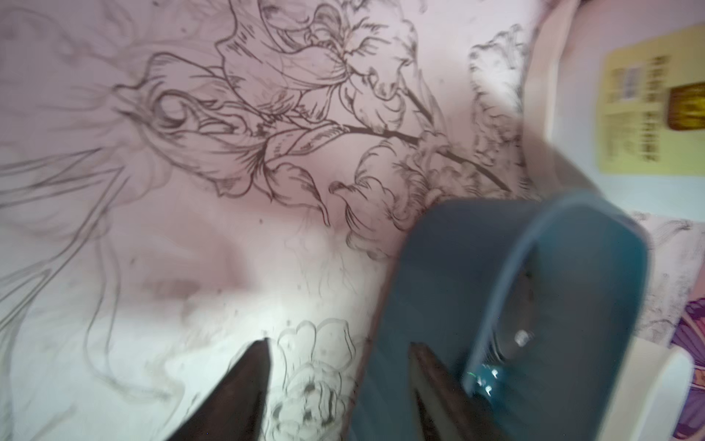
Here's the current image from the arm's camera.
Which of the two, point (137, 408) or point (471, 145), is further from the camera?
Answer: point (471, 145)
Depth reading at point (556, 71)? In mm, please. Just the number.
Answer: 153
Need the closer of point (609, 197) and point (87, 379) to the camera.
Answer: point (87, 379)
